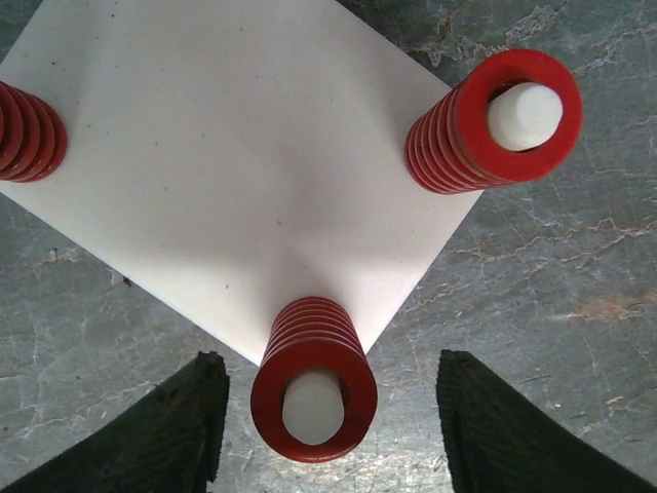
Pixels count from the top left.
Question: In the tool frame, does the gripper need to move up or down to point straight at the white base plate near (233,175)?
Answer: Up.

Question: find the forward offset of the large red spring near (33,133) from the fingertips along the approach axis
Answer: 5.0 cm.

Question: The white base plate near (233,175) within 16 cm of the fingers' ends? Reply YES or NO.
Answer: YES.

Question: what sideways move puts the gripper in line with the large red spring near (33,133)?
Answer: Left: 9.2 cm.

